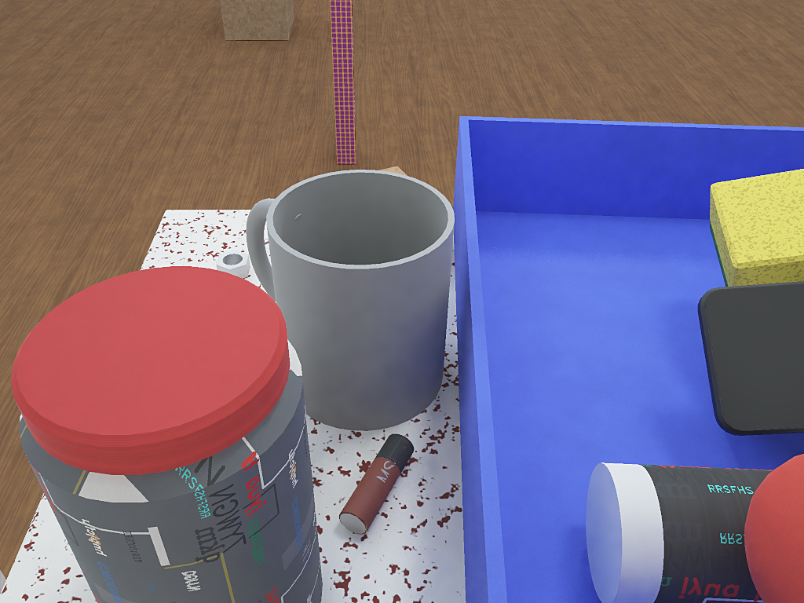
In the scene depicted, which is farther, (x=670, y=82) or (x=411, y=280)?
(x=670, y=82)

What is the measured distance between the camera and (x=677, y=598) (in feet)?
0.86

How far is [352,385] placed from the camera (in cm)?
34.1

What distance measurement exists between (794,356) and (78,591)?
32.7 cm

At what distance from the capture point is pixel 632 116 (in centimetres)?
215.9

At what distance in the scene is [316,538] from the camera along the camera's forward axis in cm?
26.3

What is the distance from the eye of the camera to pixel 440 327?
35.1 centimetres

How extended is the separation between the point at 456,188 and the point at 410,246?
12.4cm

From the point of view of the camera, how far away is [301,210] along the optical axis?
0.36m

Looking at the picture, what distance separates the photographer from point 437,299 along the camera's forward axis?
333 millimetres

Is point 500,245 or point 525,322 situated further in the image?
point 500,245

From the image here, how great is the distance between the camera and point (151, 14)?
2862 millimetres

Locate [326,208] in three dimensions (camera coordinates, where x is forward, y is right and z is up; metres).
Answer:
(0.372, -0.040, 0.049)

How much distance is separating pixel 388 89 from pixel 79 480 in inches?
88.06

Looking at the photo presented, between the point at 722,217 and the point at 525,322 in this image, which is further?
the point at 525,322

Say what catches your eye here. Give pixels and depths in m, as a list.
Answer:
- battery (376, 484): 0.319 m
- jar (173, 440): 0.175 m

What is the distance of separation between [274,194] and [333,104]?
1.869 feet

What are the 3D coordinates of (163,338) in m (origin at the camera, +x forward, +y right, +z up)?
(0.201, -0.068, -0.010)
